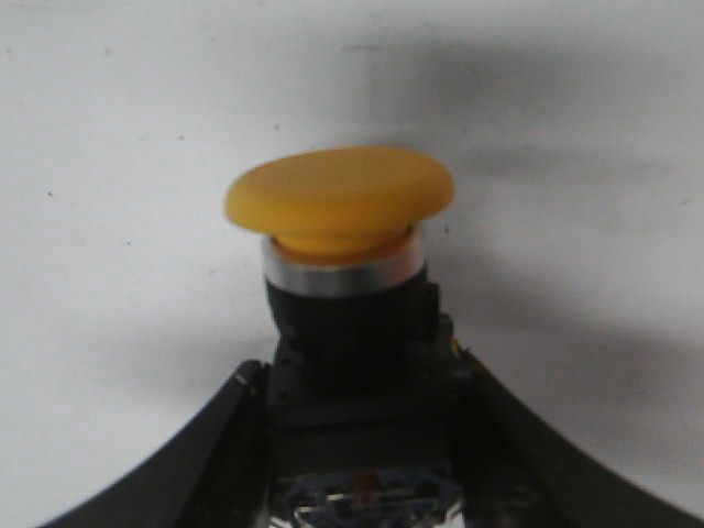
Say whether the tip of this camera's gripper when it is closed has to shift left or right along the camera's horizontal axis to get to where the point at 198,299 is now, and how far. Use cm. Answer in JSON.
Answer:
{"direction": "left", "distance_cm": 4.6}

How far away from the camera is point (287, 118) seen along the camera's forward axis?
5.63 inches

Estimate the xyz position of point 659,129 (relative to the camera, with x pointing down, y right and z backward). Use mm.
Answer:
(-31, 78, -137)

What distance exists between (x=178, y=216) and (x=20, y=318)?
0.193ft

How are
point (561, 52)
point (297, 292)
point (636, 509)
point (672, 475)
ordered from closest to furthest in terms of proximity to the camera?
point (636, 509)
point (297, 292)
point (561, 52)
point (672, 475)

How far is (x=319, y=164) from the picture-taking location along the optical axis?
0.334 feet

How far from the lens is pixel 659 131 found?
0.137m

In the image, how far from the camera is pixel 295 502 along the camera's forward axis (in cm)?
9.8

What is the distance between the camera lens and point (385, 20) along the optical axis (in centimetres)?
13.6

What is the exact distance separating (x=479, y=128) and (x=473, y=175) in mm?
12

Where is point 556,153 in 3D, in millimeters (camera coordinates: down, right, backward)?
(-25, 53, -140)

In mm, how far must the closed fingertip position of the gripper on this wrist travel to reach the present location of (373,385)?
24

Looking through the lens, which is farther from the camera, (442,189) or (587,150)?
(587,150)

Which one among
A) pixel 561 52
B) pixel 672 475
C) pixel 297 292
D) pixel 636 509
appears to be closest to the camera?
pixel 636 509

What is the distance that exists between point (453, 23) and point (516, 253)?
61mm

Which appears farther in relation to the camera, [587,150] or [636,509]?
[587,150]

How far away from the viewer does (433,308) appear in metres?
0.106

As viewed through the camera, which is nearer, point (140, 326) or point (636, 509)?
point (636, 509)

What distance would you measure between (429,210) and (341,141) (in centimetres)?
5.9

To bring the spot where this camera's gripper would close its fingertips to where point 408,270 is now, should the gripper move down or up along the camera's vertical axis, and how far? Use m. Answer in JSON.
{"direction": "up", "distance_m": 0.029}

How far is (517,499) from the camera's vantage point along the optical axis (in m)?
0.065

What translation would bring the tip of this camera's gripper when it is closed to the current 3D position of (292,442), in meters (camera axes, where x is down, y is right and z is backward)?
(0.002, -0.013, 0.021)

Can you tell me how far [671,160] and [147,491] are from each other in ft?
0.455

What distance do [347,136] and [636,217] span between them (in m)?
0.078

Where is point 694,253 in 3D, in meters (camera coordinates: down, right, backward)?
(0.001, 0.091, -0.144)

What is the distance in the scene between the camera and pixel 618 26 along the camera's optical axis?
13.2 centimetres

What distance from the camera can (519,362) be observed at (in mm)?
154
